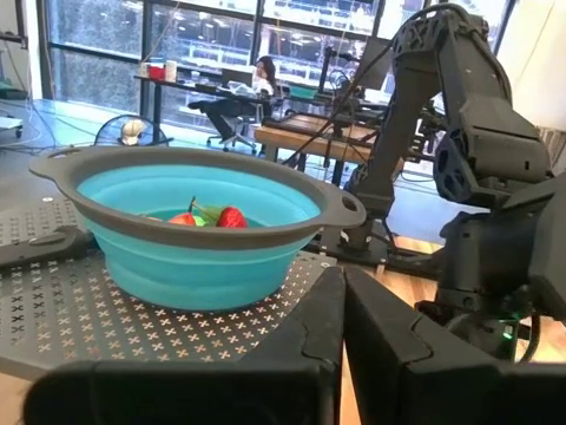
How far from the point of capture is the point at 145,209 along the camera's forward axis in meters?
0.356

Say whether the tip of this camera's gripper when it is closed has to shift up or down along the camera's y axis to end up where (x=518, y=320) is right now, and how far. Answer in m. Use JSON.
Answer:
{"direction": "down", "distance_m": 0.049}

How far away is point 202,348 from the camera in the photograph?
0.244 meters

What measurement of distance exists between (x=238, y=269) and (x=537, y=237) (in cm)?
16.8

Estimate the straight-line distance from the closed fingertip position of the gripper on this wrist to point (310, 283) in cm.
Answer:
23.2

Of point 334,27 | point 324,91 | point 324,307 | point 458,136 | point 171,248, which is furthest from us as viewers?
point 334,27

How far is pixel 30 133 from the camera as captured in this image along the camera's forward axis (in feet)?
12.043

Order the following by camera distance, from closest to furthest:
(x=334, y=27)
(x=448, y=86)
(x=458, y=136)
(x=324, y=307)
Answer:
(x=324, y=307) → (x=458, y=136) → (x=448, y=86) → (x=334, y=27)

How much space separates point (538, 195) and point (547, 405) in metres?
0.210

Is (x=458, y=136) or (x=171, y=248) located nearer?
(x=171, y=248)

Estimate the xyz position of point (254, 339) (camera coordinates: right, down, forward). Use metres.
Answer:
(-0.019, 0.086, 0.259)

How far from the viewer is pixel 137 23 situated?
4177 mm

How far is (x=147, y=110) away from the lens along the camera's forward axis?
13.620 feet

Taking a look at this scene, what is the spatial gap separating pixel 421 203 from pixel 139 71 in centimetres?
294.8

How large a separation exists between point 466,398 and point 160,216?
0.354 meters

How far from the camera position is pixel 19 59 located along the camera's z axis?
4108mm

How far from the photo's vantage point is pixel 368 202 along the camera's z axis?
64.5cm

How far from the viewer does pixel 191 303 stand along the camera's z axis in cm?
25.5

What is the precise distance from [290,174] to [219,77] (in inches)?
143.14

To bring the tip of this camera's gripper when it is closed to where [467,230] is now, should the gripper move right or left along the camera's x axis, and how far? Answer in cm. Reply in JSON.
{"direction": "right", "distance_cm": 11.0}

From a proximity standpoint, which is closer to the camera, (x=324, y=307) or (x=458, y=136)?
(x=324, y=307)

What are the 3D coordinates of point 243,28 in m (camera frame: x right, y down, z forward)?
(-0.405, -1.909, 4.021)

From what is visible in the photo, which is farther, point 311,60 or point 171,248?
point 311,60

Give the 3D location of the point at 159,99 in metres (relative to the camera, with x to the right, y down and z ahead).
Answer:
(-1.246, -1.146, 3.996)

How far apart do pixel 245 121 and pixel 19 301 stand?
345.4cm

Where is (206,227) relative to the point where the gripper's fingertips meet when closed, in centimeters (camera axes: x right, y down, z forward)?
(-6.1, -1.2, 11.0)

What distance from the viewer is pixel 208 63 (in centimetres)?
419.9
